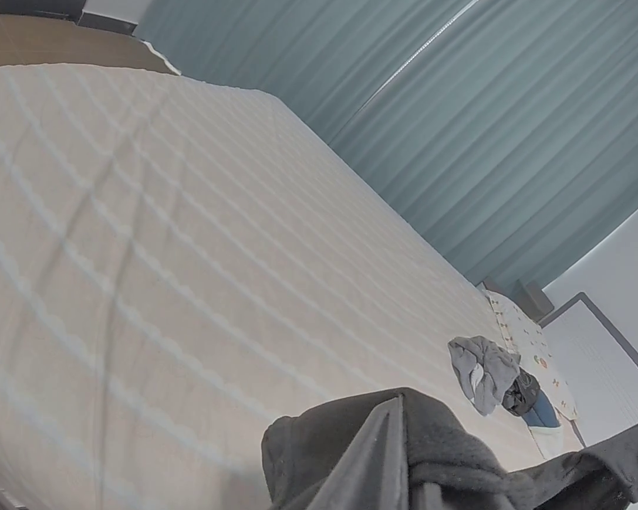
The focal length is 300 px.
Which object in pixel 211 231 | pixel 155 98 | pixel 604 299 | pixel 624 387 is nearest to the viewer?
pixel 211 231

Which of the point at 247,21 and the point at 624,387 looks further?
the point at 247,21

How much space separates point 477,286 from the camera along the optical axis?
5.881 feet

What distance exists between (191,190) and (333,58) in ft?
4.57

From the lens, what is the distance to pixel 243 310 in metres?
0.43

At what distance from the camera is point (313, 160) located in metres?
1.11

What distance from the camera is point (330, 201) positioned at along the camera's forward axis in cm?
92.9

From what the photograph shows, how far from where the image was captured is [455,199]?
1.63 m

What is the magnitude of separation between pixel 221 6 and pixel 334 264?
6.076 feet

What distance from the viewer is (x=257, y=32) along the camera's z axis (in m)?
1.56

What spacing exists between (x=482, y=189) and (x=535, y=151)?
1.282 feet

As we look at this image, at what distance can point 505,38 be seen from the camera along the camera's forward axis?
118.9cm

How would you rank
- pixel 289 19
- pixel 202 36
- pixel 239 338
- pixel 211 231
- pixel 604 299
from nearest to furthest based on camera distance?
pixel 239 338 → pixel 211 231 → pixel 604 299 → pixel 289 19 → pixel 202 36

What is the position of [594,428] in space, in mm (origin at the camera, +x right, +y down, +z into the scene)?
(1084, 759, 805)

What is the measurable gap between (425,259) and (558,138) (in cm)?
113.5

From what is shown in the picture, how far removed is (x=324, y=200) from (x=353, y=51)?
1095 millimetres

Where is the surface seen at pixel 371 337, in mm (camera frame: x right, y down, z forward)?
(97, 163, 580)

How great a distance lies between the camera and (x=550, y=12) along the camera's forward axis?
103.5cm

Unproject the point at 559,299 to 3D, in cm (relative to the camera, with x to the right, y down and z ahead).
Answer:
(146.7, 29.2, 148.7)

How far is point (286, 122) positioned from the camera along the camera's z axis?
4.022 feet

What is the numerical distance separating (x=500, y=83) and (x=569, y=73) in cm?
43.1

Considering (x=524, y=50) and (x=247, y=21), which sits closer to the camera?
(x=524, y=50)

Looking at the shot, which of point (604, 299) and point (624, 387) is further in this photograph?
point (604, 299)
